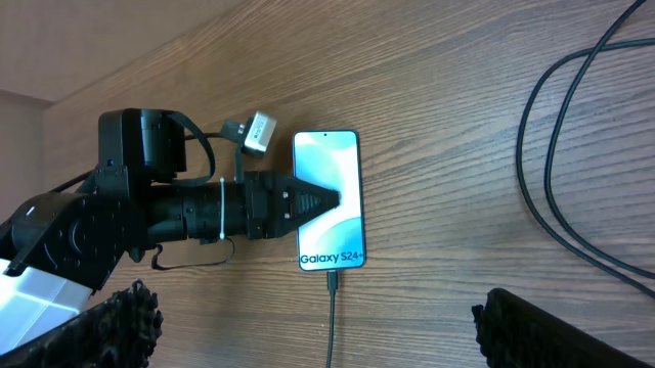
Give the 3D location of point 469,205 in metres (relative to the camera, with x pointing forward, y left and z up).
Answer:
(0.332, -0.145, -0.024)

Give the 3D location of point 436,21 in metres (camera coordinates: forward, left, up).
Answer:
(0.354, -0.120, 0.172)

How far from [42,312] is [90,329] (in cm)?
21.3

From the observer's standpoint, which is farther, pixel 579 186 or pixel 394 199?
pixel 394 199

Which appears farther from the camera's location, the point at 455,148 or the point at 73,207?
the point at 455,148

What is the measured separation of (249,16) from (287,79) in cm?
12.5

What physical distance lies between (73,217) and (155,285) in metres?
0.376

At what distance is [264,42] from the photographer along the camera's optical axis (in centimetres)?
46.6

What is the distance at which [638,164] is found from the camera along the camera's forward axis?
0.271 metres

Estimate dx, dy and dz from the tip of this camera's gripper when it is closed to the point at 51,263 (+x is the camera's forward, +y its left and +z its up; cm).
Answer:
(12.6, 18.3, -2.0)

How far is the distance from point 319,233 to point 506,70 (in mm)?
256

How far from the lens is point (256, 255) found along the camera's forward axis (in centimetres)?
45.7

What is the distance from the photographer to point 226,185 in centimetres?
32.6

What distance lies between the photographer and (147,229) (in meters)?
0.297

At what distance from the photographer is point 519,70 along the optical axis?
0.314 meters

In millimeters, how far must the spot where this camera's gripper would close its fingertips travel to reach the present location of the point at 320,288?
327

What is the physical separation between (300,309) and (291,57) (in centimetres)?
32.9

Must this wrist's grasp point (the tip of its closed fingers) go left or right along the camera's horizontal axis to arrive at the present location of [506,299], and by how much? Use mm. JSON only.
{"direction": "right", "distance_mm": 47}

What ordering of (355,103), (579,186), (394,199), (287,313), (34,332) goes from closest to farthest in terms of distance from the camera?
(34,332) → (579,186) → (394,199) → (355,103) → (287,313)

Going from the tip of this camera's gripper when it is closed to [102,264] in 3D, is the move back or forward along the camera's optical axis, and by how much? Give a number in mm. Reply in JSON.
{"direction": "forward", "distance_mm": 150}

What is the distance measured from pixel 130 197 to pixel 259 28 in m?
0.312

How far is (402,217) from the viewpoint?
14.29 inches

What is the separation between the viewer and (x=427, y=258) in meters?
0.349

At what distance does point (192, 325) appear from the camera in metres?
0.512

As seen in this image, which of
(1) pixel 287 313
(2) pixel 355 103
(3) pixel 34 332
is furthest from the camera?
(1) pixel 287 313

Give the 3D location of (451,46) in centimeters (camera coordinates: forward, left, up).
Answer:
(34.5, -13.3, 14.2)
